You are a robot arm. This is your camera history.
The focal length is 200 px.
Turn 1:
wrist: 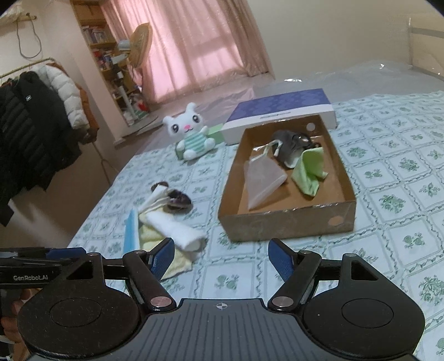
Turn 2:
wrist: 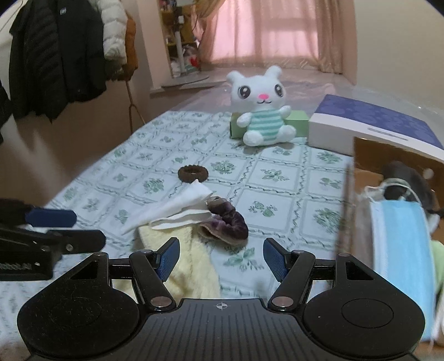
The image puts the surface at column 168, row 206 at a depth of 235 mm.
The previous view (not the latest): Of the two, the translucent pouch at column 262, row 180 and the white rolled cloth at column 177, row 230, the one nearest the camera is the white rolled cloth.
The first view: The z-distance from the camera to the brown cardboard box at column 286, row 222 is 295 mm.
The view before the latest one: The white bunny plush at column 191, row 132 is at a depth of 643 mm.
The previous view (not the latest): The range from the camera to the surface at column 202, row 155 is 680 mm.
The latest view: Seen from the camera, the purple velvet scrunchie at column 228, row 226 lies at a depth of 231 mm.
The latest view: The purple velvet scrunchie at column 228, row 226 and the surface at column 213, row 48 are 2094 mm apart.
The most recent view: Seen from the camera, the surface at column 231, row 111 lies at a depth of 623 mm.
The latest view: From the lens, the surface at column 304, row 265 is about 79 mm away.
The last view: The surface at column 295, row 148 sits 416 mm from the camera.
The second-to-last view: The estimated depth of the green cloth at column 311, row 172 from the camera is 375 mm.
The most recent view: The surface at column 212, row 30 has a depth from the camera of 1596 mm.
